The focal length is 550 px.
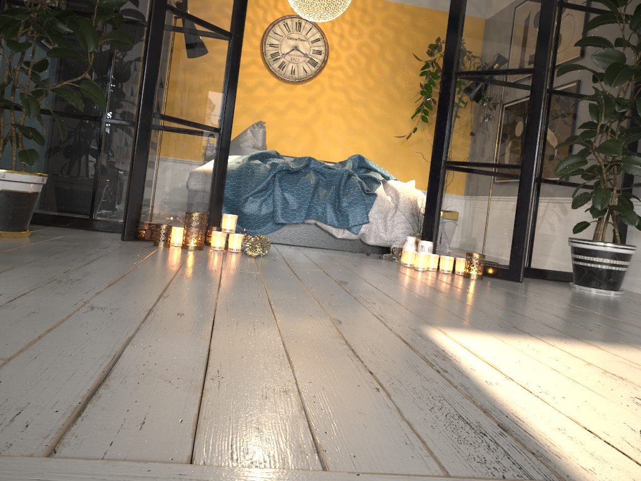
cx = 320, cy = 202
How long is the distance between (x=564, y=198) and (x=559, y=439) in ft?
9.99

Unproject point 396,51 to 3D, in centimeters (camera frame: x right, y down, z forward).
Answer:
(85, -168, 616)

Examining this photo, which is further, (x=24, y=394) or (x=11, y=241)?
(x=11, y=241)

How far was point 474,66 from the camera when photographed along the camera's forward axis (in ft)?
11.1

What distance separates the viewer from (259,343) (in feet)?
3.93

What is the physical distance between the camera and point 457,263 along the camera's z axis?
3180mm

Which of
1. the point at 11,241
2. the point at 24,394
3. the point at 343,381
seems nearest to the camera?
the point at 24,394

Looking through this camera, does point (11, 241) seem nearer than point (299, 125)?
Yes

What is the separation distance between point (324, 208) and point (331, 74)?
2.72 meters

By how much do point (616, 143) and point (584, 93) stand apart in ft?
2.98

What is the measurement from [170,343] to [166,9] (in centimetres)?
218

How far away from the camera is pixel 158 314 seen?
1.35 meters

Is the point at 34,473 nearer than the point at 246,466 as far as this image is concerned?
Yes

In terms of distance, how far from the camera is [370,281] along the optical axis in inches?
96.4

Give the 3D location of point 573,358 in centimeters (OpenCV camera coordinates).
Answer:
(65, 40, 142)

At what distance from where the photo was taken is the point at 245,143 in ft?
16.3

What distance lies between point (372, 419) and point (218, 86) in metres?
2.61

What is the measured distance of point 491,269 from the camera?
3203 millimetres

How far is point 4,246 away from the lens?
2148 mm

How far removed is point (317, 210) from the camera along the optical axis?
3730mm

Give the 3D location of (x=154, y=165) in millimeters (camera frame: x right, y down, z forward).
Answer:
(-856, -191, 2863)

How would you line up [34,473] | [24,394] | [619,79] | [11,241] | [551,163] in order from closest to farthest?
[34,473] → [24,394] → [11,241] → [619,79] → [551,163]

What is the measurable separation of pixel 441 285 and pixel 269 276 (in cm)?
89
